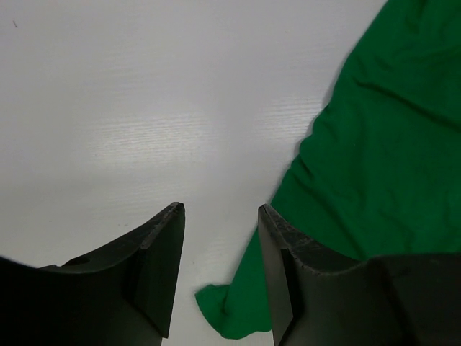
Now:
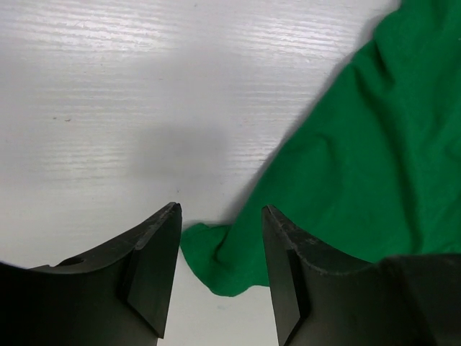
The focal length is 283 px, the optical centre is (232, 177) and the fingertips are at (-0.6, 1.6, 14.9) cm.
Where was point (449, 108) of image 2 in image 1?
[366, 185]
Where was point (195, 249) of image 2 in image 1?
[207, 303]
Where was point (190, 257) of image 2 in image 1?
[204, 310]
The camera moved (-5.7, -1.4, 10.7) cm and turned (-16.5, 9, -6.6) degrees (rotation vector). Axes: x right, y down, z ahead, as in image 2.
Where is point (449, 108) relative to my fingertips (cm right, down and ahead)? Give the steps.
In image 1: (366, 185)
Lens distortion: small
With the camera's turn undone = (366, 185) rotated by (16.5, -9, 6.6) degrees = (320, 116)
Parallax in x = 320 - 449 = -129 px
Pixels from centre = 320 - 232 = 88 px
Depth = (focal length × move right - pixels from centre × move ahead) / parallax = (283 × (-5.7) - 88 × 10.7) / (-129) = (-1613.1 - 941.6) / (-129) = -2554.7 / (-129) = 19.8 cm
Right of the camera ≈ 15.4 cm
Down from the camera ≈ -4.9 cm
From the fingertips = (right, down, depth) - fingertips = (15.4, -4.9, 19.8) - (-0.6, 1.6, 14.9) = (16.0, -6.5, 4.9) cm
Is that point where the fingertips would close? no
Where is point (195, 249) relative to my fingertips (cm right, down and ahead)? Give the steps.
In image 1: (207, 303)
Lens distortion: small
With the camera's turn undone = (207, 303) rotated by (16.5, -9, 6.6) degrees = (156, 211)
Parallax in x = 156 - 195 = -39 px
Pixels from centre = 156 - 232 = -76 px
Depth = (focal length × move right - pixels from centre × move ahead) / parallax = (283 × (-5.7) - (-76) × 10.7) / (-39) = (-1613.1 - (-813.2)) / (-39) = -799.9 / (-39) = 20.5 cm
Right of the camera = (x - centre x) × depth / focal length = (195 - 232) × 20.5 / 283 = -2.7 cm
Down from the camera = (y - centre y) × depth / focal length = (249 - 177) × 20.5 / 283 = 5.2 cm
From the fingertips = (right, down, depth) - fingertips = (-2.7, 5.2, 20.5) - (-0.6, 1.6, 14.9) = (-2.1, 3.6, 5.6) cm
Is that point where the fingertips would close? no
